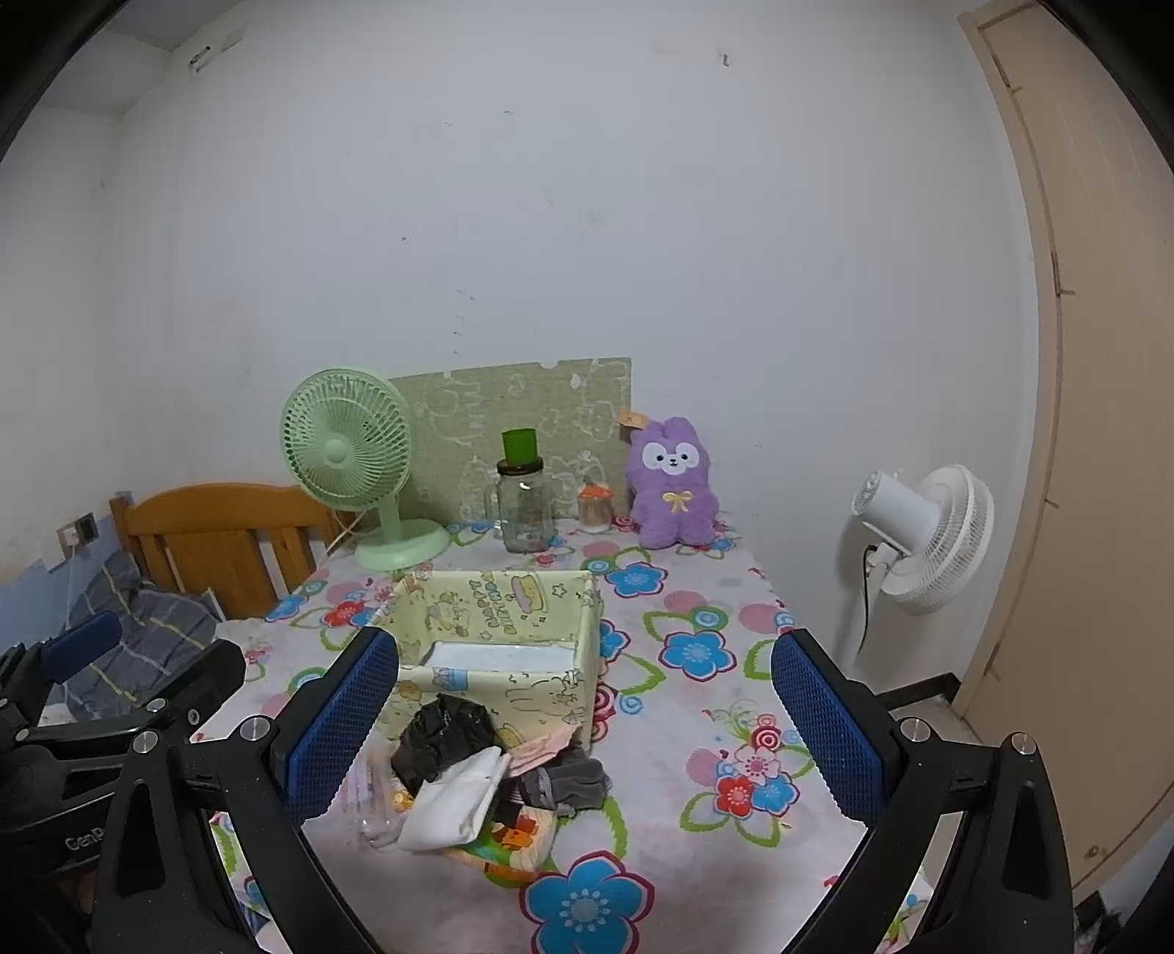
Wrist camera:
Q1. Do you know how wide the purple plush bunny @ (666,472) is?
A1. Around 11.9 cm.

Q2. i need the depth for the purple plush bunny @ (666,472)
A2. Around 68.7 cm.

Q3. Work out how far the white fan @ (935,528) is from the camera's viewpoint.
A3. Around 60.9 cm.

